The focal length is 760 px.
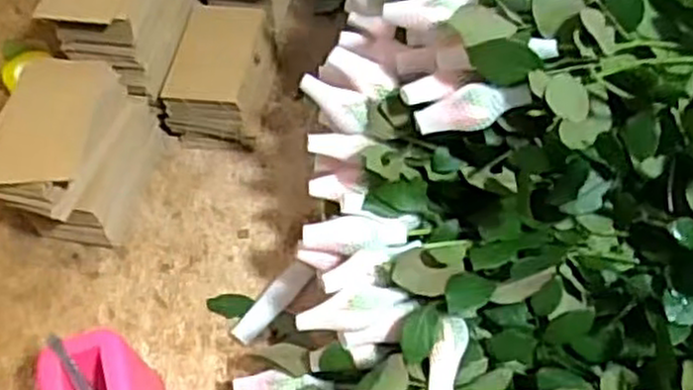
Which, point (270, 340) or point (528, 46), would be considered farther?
point (270, 340)

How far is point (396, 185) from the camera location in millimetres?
608

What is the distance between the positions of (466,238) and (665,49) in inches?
8.03

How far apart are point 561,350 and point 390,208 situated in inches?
6.82

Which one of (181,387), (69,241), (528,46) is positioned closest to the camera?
(528,46)

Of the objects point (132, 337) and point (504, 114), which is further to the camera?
point (132, 337)

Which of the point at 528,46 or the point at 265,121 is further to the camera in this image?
the point at 265,121

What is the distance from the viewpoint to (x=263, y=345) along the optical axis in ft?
2.247

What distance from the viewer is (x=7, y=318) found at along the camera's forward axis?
28.10 inches

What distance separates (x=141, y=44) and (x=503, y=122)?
0.379 metres

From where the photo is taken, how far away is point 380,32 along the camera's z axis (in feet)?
2.128

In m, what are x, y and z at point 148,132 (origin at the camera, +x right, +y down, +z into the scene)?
(-0.206, -0.066, 0.791)

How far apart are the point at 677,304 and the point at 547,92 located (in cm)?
18.4

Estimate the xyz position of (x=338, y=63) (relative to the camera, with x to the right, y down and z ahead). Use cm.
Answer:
(-0.7, -10.7, 61.5)

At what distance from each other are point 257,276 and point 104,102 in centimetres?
21.7

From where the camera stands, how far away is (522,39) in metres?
0.529

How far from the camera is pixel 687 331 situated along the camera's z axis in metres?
0.550

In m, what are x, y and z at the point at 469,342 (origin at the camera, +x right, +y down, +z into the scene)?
(0.095, 0.114, 0.586)

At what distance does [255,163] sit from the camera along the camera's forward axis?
81.5 centimetres

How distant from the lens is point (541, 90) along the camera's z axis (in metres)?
0.517

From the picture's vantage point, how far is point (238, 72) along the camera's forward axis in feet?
2.545

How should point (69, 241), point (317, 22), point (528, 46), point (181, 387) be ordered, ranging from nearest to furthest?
point (528, 46) → point (181, 387) → point (69, 241) → point (317, 22)

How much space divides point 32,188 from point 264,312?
23.0 cm
